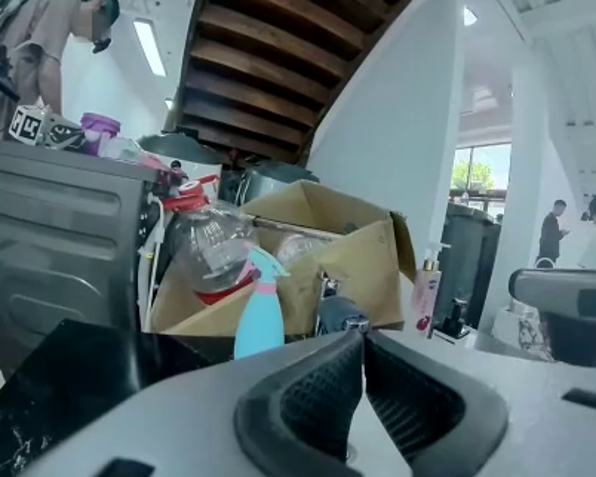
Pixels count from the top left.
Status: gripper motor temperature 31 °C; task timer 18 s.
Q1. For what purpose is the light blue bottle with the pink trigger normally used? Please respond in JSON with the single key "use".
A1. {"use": "spraying liquid"}

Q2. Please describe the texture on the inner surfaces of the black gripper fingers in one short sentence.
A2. The inner surfaces have a ridged, grid-like texture.

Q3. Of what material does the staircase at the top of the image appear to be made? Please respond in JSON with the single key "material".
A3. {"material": "wood"}

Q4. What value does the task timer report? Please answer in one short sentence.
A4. The task timer reports 18 s.

Q5. Tell me how much more distant the spot at pixel x=481, y=288 is than the spot at pixel x=387, y=248. Tell me briefly.
A5. About 0.73 meters further away.

